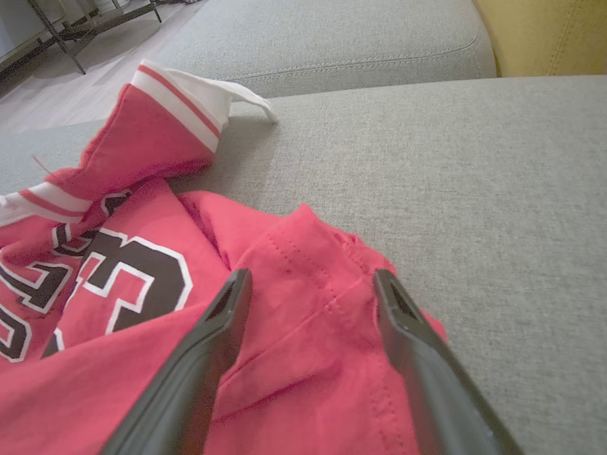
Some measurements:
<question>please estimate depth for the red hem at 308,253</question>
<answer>Approximately 0.112 meters</answer>
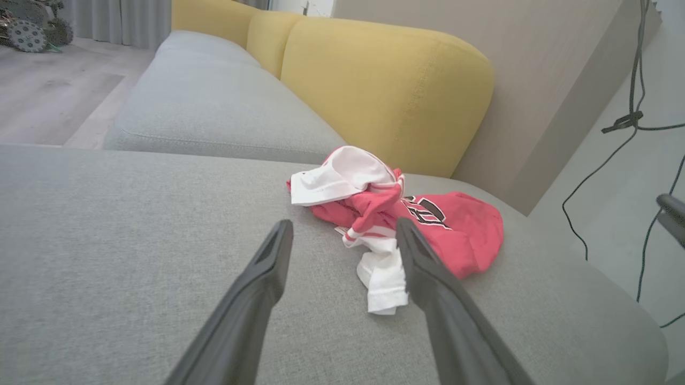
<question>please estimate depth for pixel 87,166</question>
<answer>Approximately 0.290 meters</answer>
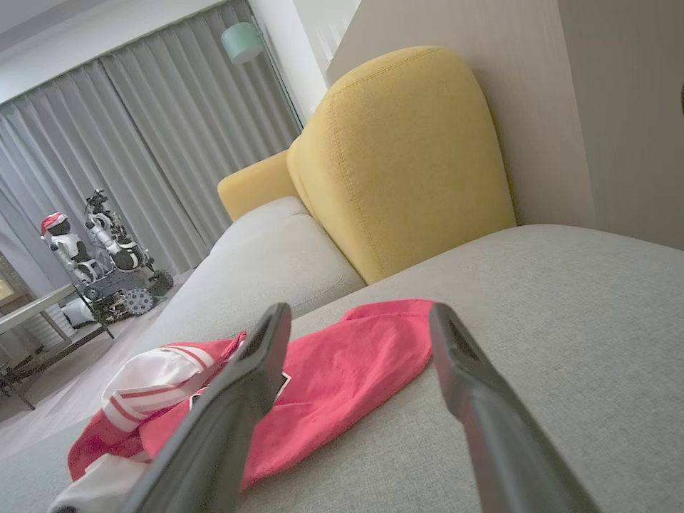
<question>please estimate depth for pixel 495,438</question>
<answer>Approximately 0.065 meters</answer>
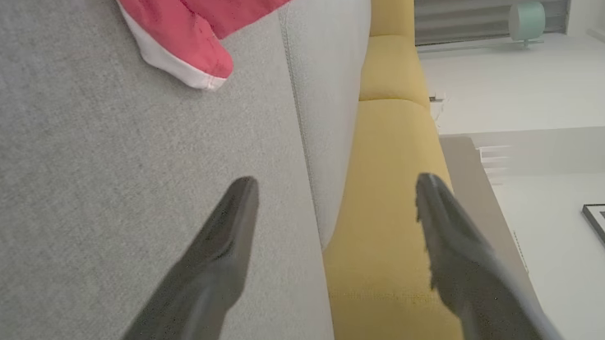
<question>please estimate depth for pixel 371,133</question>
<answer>Approximately 1.489 meters</answer>
